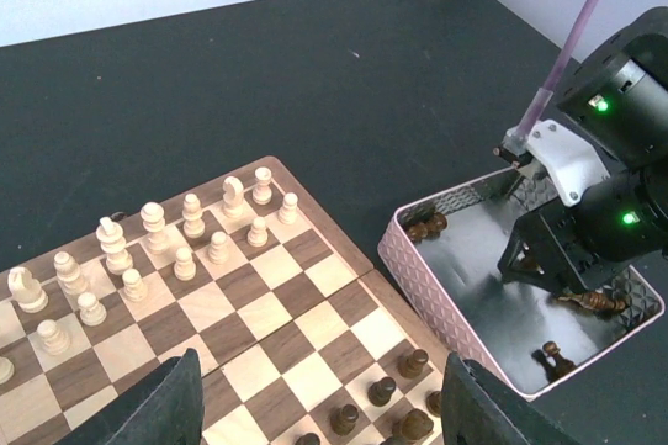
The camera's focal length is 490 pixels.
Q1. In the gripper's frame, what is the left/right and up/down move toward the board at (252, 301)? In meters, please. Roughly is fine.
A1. left 0.05m / down 0.14m

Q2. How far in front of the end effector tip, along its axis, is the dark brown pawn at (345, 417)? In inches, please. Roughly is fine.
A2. 5in

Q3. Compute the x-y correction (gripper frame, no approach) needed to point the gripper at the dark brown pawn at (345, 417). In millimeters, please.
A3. right 12mm / down 163mm

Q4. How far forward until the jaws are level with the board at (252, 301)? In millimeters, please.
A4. 220mm

